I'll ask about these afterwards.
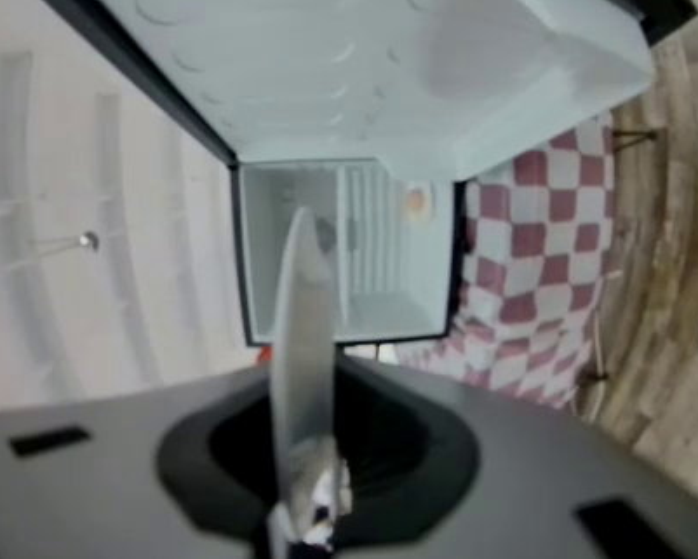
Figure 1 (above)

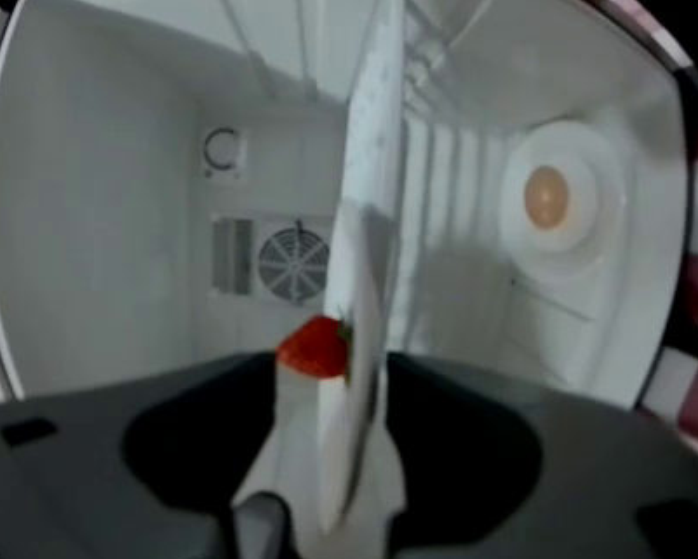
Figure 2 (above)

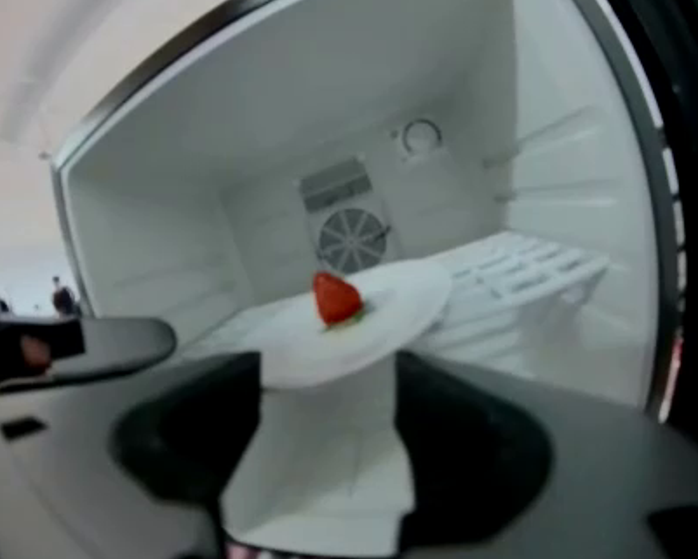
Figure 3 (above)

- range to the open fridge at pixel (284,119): 0.200 metres
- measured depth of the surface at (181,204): 0.263 metres
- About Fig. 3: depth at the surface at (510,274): 0.176 metres
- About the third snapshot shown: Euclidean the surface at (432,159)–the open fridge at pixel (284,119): 0.176 metres
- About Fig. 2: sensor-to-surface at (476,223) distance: 0.299 metres
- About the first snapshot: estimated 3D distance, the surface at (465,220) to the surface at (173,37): 0.549 metres
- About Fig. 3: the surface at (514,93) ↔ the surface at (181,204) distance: 0.345 metres
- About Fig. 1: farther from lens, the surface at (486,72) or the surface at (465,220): The surface at (465,220)
